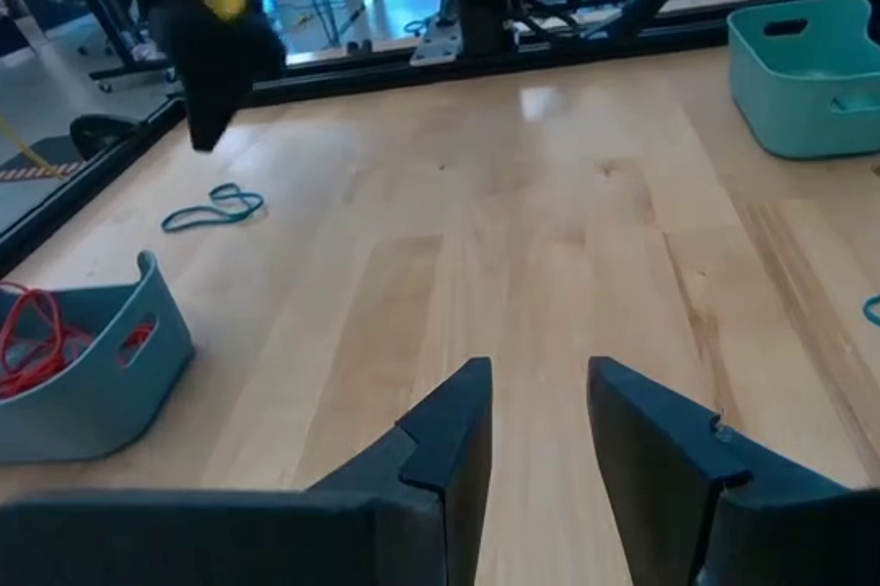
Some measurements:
remaining end effector advance to the blue basket near x=80, y=415?
[A] 10.4 centimetres [B] 18.6 centimetres
Answer: A
Operator question: how far should I jog the arm left/right and up/down to center on the blue basket near x=80, y=415?
[A] right by 19.4 centimetres, then up by 7.4 centimetres [B] right by 19.4 centimetres, then down by 7.4 centimetres [C] left by 19.4 centimetres, then down by 7.4 centimetres [D] left by 19.4 centimetres, then up by 7.4 centimetres
Answer: C
From the wrist camera view, how far is the turquoise basket near x=830, y=96 from the fingertips?
[A] 11.5 centimetres [B] 16.2 centimetres [C] 22.8 centimetres [D] 32.2 centimetres
Answer: D
